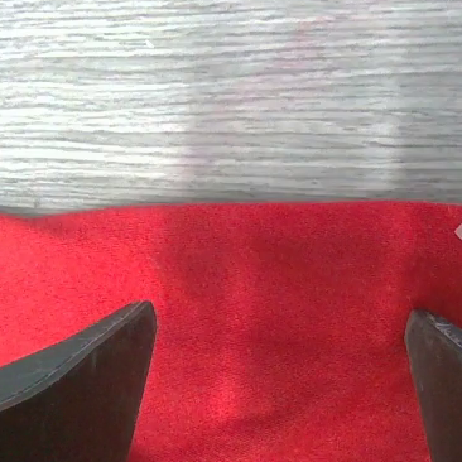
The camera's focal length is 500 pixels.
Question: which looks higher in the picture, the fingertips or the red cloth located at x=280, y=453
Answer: the fingertips

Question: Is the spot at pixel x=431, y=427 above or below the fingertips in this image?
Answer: below

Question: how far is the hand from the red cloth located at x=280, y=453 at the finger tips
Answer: 1.9 in

